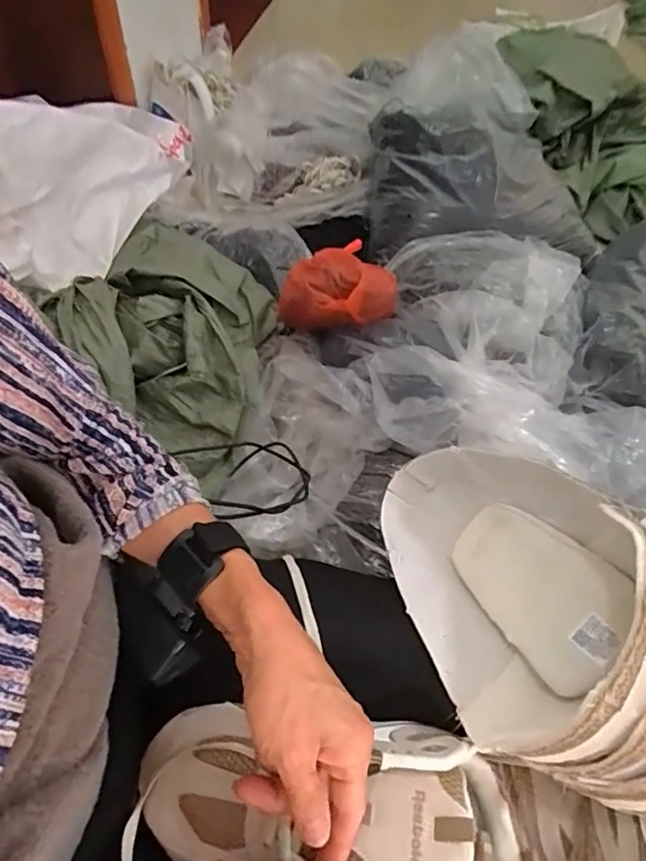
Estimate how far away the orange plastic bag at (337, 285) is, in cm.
87.2
